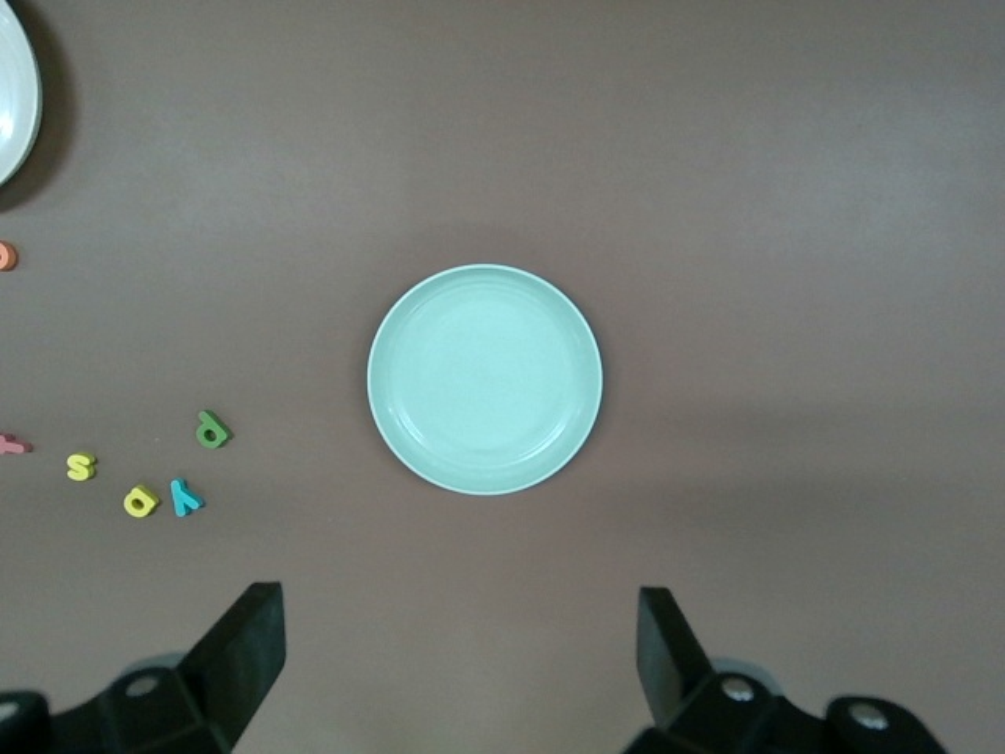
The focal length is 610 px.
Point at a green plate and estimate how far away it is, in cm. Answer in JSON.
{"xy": [482, 373], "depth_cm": 52.9}
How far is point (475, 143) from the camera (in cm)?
50.0
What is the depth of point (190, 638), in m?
0.583
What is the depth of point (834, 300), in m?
0.523
